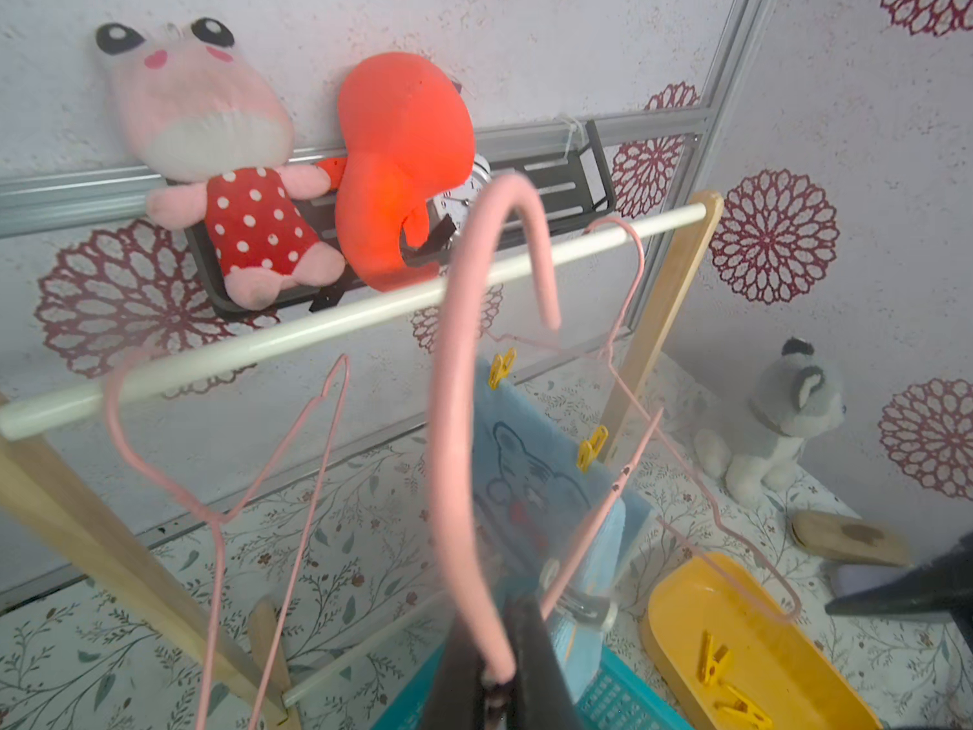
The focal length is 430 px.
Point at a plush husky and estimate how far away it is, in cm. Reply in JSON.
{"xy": [751, 449], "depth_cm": 66.1}
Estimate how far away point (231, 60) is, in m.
0.32
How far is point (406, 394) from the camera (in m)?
0.73
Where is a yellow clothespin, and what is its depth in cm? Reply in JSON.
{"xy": [591, 446], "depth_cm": 40.5}
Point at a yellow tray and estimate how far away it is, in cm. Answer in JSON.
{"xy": [780, 672], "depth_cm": 52.8}
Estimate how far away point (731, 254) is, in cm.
79.7
